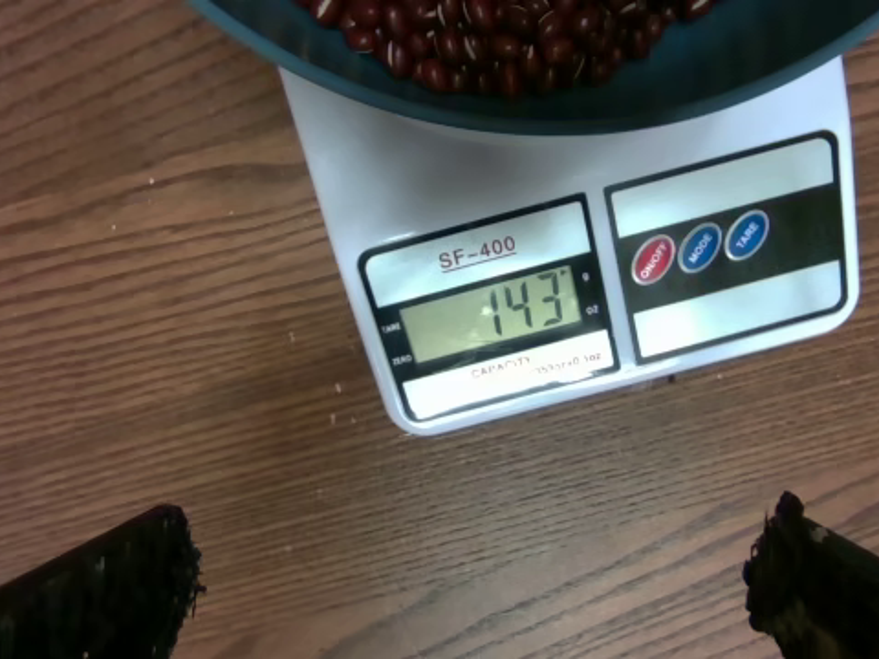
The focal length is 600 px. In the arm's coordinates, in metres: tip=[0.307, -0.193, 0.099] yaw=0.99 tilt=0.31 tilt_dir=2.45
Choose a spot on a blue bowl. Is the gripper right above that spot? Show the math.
Blue bowl: at (792, 37)
Spot straight below the gripper: (474, 394)
Error right in the image ~ 0.052 m
Error up in the image ~ 0.082 m
Image right, in the arm's axes = (cos(yaw), sin(yaw)) = (cos(0.99), sin(0.99)) = (0.549, 0.836)
Image up, in the arm's axes = (-sin(yaw), cos(yaw)) = (-0.836, 0.549)
Move = error right * image right + error up * image up = 0.052 * (0.549, 0.836) + 0.082 * (-0.836, 0.549) = (-0.040, 0.088) m
New position = tip + move = (0.307, -0.193) + (-0.040, 0.088) = (0.267, -0.105) m
Length of the move = sqrt((-0.040)**2 + 0.088**2) = 0.097 m
Lined up (within 0.02 m)? 0.097 >= 0.02, so no
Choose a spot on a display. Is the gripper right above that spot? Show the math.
Display: at (515, 308)
Spot straight below the gripper: (474, 394)
Error right in the image ~ 0.012 m
Error up in the image ~ 0.028 m
Image right, in the arm's axes = (cos(yaw), sin(yaw)) = (cos(0.99), sin(0.99)) = (0.549, 0.836)
Image up, in the arm's axes = (-sin(yaw), cos(yaw)) = (-0.836, 0.549)
Move = error right * image right + error up * image up = 0.012 * (0.549, 0.836) + 0.028 * (-0.836, 0.549) = (-0.017, 0.025) m
New position = tip + move = (0.307, -0.193) + (-0.017, 0.025) = (0.290, -0.168) m
Length of the move = sqrt((-0.017)**2 + 0.025**2) = 0.030 m
Lined up (within 0.02 m)? 0.030 >= 0.02, so no
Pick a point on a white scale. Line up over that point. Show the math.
White scale: at (568, 266)
Spot straight below the gripper: (474, 394)
Error right in the image ~ 0.027 m
Error up in the image ~ 0.041 m
Image right, in the arm's axes = (cos(yaw), sin(yaw)) = (cos(0.99), sin(0.99)) = (0.549, 0.836)
Image up, in the arm's axes = (-sin(yaw), cos(yaw)) = (-0.836, 0.549)
Move = error right * image right + error up * image up = 0.027 * (0.549, 0.836) + 0.041 * (-0.836, 0.549) = (-0.019, 0.045) m
New position = tip + move = (0.307, -0.193) + (-0.019, 0.045) = (0.288, -0.148) m
Length of the move = sqrt((-0.019)**2 + 0.045**2) = 0.049 m
Already lined up (within 0.02 m)? 0.049 >= 0.02, so no
